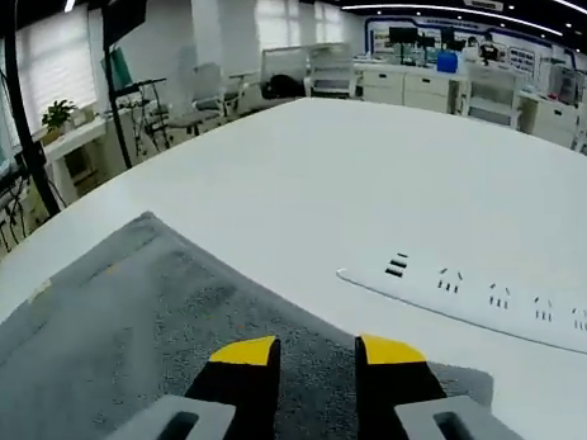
The white power strip at (486,299) and pixel (190,383): distance?
A. 0.204 metres
B. 0.429 metres
C. 0.097 metres
-> A
The towel at (105,329) to pixel (123,46), how far?
A. 3.030 metres
B. 7.498 metres
C. 1.926 metres
D. 4.766 metres
-> D
How far do you reckon pixel (154,284) is from pixel (159,74)?
A. 7.209 metres
B. 3.131 metres
C. 2.064 metres
D. 4.751 metres
-> D
Which sits further from the lens, pixel (159,74) or the towel at (105,329)?
A. the towel at (105,329)
B. pixel (159,74)
-> B
how far away is pixel (190,383) from the camera in this shot
A. 0.248 metres
B. 0.129 metres
-> B
Now determine: pixel (154,284) or the white power strip at (486,299), which is farther from the camera?
A. the white power strip at (486,299)
B. pixel (154,284)
-> B
How far from the camera would you say pixel (417,349) is?
A. 0.084 metres
B. 0.135 metres
-> B
What's the as-the-crow-flies distance from pixel (417,349) to pixel (436,126)?
A. 0.144 metres
B. 0.503 metres
C. 0.269 metres
D. 0.077 metres
-> B
